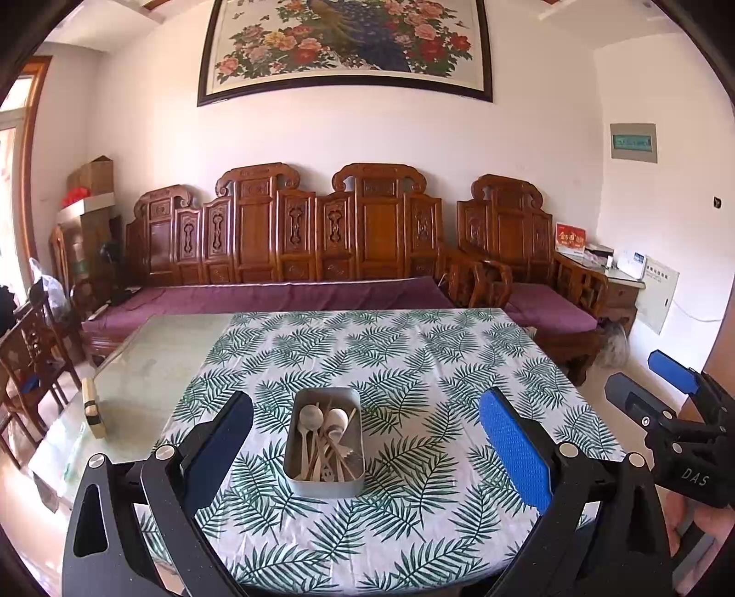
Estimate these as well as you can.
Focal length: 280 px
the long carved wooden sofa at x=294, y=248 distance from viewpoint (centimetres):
148.4
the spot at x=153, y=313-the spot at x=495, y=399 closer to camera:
spot at x=495, y=399
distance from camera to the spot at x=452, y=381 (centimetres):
61.6
